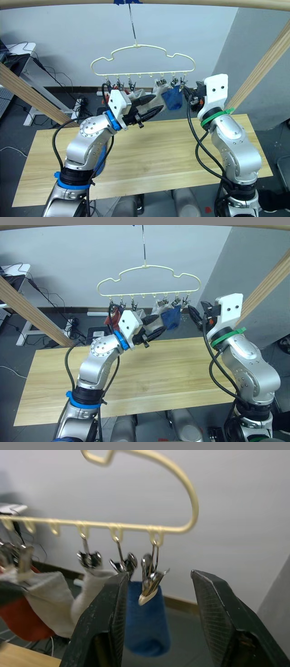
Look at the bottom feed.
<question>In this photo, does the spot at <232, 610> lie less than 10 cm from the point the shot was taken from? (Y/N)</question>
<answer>Y</answer>
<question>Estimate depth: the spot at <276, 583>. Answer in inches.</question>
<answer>33.6 in, roughly.</answer>
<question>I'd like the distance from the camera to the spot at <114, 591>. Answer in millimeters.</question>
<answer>It's 76 mm away.</answer>
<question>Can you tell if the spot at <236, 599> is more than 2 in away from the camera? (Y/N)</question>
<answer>Y</answer>
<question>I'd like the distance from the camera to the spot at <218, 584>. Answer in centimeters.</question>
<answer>Somewhere near 7.8 cm.</answer>
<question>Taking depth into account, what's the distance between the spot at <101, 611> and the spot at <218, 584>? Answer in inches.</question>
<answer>Roughly 2.0 in in a straight line.</answer>
